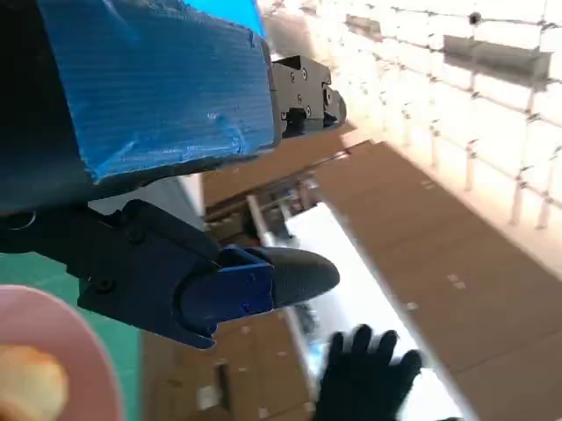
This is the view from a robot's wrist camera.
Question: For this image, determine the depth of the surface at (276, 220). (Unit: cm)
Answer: about 355.6 cm

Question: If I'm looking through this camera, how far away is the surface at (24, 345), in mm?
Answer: about 293 mm

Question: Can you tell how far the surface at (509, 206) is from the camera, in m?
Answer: about 3.015 m

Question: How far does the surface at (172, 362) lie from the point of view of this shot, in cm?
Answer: about 228.6 cm

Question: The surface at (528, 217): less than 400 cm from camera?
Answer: yes

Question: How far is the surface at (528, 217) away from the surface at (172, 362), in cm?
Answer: about 304.3 cm

